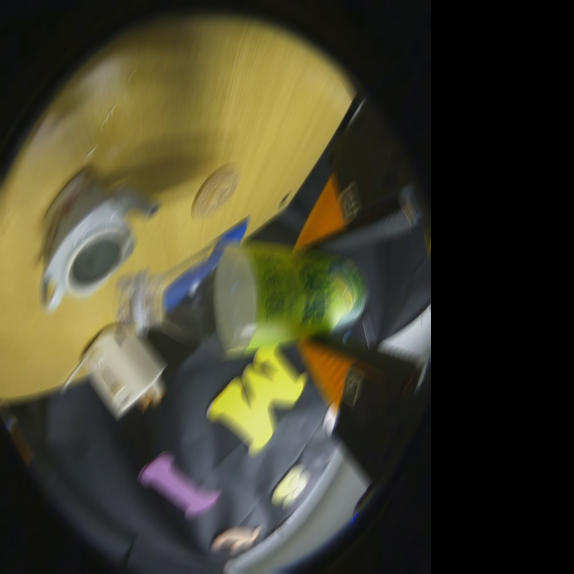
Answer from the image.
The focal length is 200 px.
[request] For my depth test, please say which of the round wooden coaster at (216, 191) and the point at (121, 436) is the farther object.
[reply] the point at (121, 436)
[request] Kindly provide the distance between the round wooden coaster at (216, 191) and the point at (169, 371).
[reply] approximately 490 mm
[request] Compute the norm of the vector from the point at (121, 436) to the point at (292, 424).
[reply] approximately 734 mm
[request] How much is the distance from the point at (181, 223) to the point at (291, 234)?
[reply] approximately 663 mm
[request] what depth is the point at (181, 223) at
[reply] approximately 292 mm
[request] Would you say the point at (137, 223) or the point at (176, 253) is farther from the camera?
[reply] the point at (176, 253)
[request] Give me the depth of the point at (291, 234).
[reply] approximately 768 mm
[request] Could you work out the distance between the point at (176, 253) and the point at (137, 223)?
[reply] approximately 166 mm
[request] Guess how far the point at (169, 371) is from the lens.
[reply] approximately 512 mm
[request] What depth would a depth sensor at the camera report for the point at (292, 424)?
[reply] approximately 565 mm
